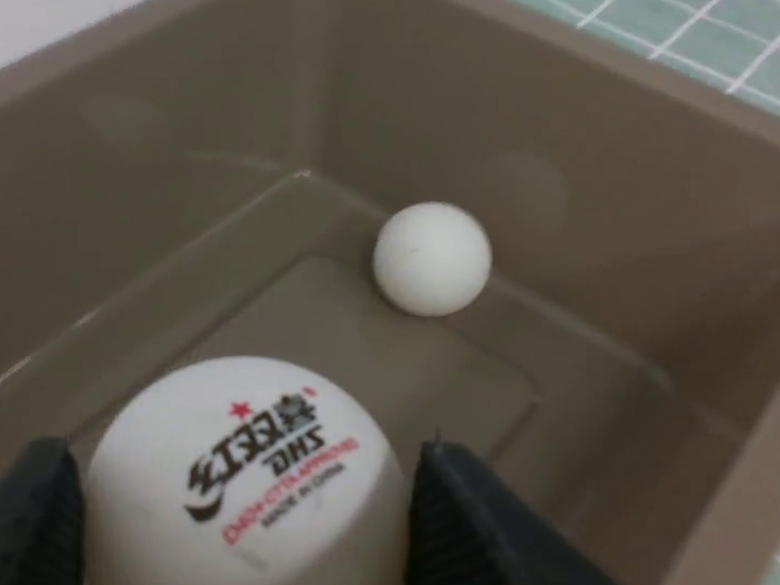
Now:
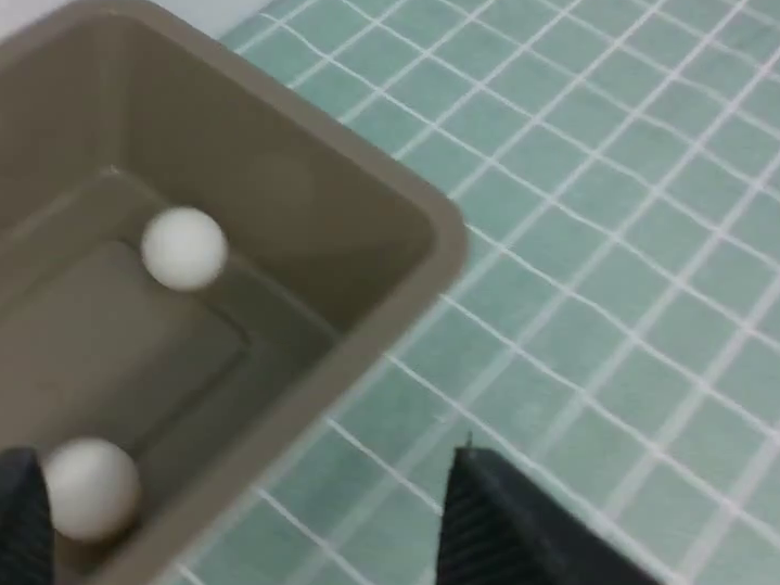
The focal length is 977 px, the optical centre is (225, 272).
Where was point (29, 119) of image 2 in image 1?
[219, 92]
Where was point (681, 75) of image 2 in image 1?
out of view
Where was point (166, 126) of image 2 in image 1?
[386, 108]
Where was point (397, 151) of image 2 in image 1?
hidden
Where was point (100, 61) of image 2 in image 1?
[302, 23]
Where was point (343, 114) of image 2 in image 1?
hidden
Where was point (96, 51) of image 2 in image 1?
[299, 9]
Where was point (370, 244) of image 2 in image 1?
[717, 234]
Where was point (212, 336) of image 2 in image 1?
[476, 379]
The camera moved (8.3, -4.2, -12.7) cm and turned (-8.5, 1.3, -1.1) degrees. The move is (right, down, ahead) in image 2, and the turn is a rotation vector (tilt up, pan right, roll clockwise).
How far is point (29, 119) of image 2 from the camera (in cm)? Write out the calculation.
In image 1: (219, 92)
Lens distortion: small
Without the rotation = (219, 92) rotated by (8.5, -1.3, 1.1) degrees = (201, -64)
Disparity in y = -64 - 119 = -183 px
Pixels from centre = -64 - 272 = -336 px
Depth = (focal length · move down - pixels from centre · move ahead) / disparity = (977 · (-4.2) - (-336) · (-12.7)) / (-183) = (-4103.4 - 4267.2) / (-183) = -8370.6 / (-183) = 45.7 cm
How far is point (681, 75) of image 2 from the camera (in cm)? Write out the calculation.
In image 1: out of view, so can't triangulate
Depth by eye ≈ 59.9 cm
